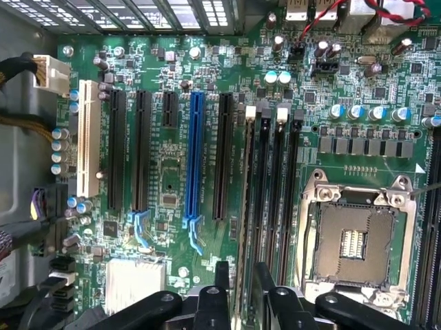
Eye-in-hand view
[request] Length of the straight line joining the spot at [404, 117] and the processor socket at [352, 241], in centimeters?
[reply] ~9.0 cm
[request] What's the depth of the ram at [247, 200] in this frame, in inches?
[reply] ~7.8 in
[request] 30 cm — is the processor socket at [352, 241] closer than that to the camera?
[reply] Yep
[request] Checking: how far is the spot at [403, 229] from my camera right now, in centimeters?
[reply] ~18.6 cm
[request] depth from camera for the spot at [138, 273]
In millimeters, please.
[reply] ~204 mm
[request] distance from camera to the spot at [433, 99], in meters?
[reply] ~0.179 m
